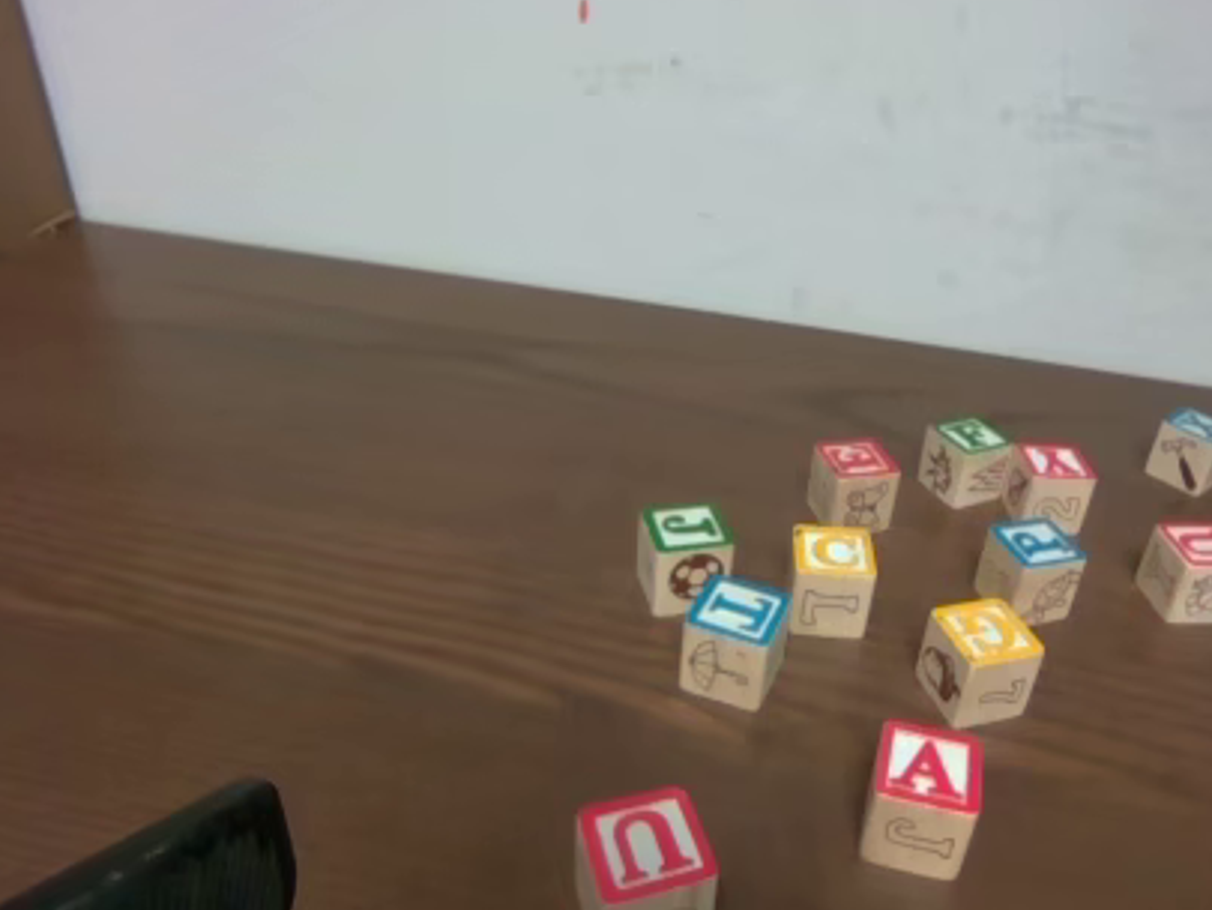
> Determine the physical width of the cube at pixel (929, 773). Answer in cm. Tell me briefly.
To grasp the cube at pixel (929, 773), the gripper must open about 3.0 centimeters.
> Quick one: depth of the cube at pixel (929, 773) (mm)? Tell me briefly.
The camera is separated from the cube at pixel (929, 773) by 280 millimeters.
